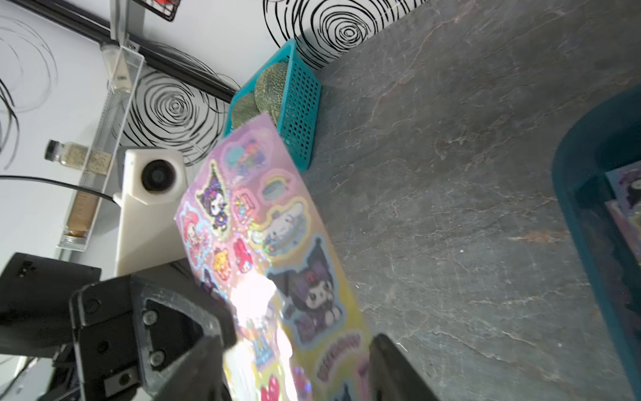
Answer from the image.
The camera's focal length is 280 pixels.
Please report the distance between the lens and the surface at column 8, row 69.
[A] 359 mm [B] 235 mm [C] 547 mm [D] 154 mm
[C]
Camera distance of the surface at column 565, row 0?
[A] 82 mm [B] 291 mm [C] 191 mm [D] 125 mm
[B]
Let me know whether the surface at column 144, row 150 is farther from the camera than 80 mm.
[A] Yes [B] No
[A]
Of the two, the surface at column 327, row 54 and the surface at column 615, row 254, which one is farther back?
[A] the surface at column 327, row 54 [B] the surface at column 615, row 254
[A]
Would you say the surface at column 445, row 236 is behind the surface at column 612, row 134, depth-wise, from the camera's view?
[A] No [B] Yes
[B]
